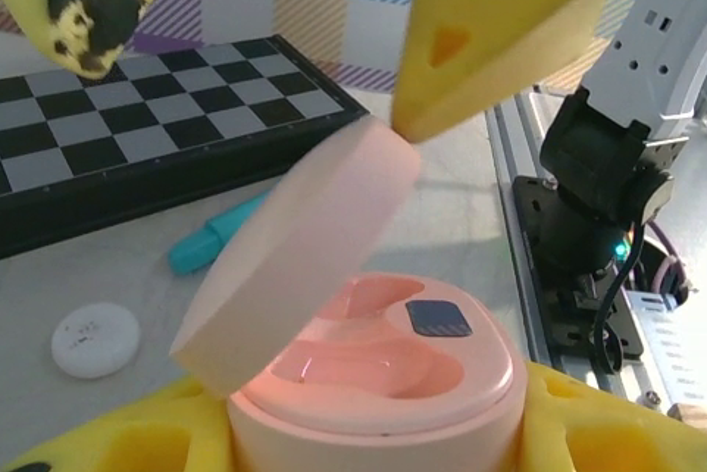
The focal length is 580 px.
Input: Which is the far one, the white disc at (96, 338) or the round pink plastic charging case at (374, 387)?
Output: The white disc is deeper.
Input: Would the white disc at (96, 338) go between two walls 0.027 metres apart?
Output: no
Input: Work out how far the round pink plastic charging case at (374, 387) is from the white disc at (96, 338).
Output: About 0.329 metres.
